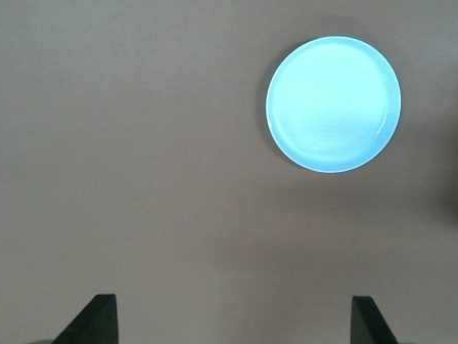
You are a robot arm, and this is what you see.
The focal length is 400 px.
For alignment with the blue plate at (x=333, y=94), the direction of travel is right.
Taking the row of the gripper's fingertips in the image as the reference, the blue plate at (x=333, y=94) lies above it.
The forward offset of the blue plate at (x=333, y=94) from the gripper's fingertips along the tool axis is 0.402 meters.
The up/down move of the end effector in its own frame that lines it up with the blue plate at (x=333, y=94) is 0.130 meters up.
